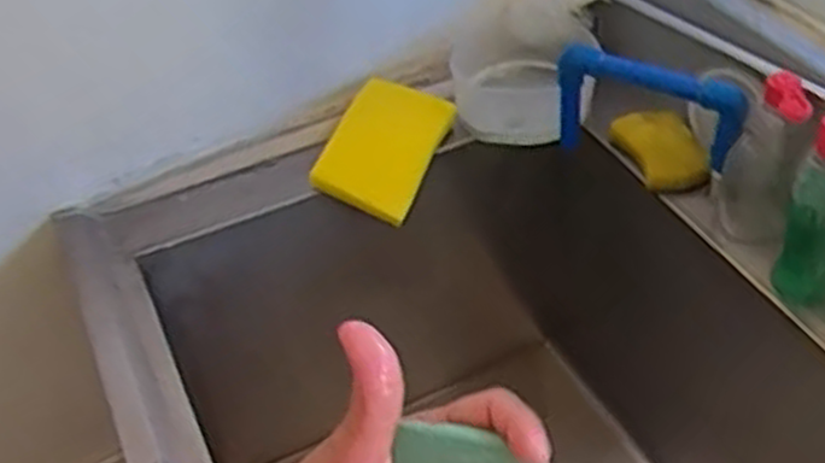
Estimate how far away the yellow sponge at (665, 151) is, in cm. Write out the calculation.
Edge pixels: (629, 112), (694, 189)
True size ≈ 9.9 cm
Apparent size = √((694 - 629)² + (189 - 112)²) = 101 px
Focal length ≈ 930 px
Depth = focal length · true size / apparent size = 930 · 9.9 / 101 = 91.2 cm
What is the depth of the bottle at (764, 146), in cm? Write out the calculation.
Edge pixels: (786, 71), (737, 241)
True size ≈ 15.4 cm
Apparent size = √((786 - 737)² + (241 - 71)²) = 177 px
Depth = focal length · true size / apparent size = 930 · 15.4 / 177 = 80.9 cm
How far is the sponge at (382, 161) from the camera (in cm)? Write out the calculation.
Edge pixels: (413, 88), (353, 207)
True size ≈ 13.2 cm
Apparent size = √((413 - 353)² + (207 - 88)²) = 133 px
Depth = focal length · true size / apparent size = 930 · 13.2 / 133 = 92.3 cm
